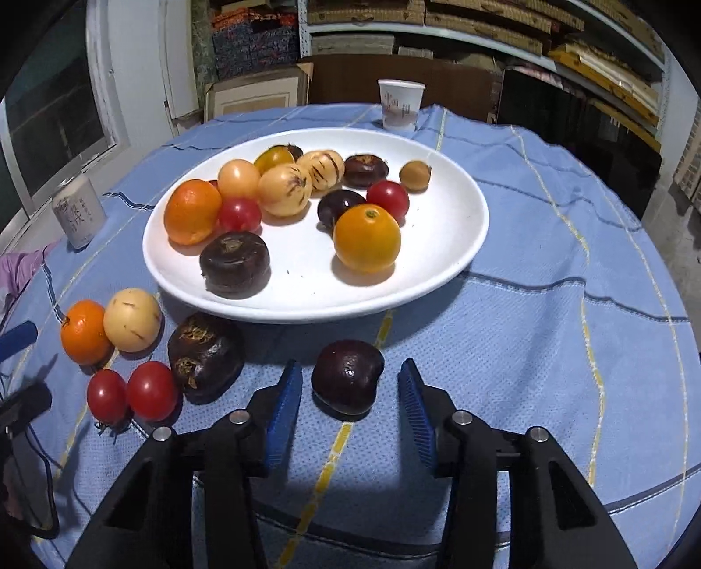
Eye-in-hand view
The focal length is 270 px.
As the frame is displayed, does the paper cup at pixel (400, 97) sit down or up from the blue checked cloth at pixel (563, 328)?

Up.

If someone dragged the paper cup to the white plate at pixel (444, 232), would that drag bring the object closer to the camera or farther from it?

Closer.

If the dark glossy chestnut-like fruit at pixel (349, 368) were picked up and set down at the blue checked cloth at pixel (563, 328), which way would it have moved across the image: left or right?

Right.

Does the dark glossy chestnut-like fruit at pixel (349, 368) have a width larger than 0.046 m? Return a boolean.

False

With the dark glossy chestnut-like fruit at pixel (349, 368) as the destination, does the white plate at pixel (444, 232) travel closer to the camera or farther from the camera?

Closer.

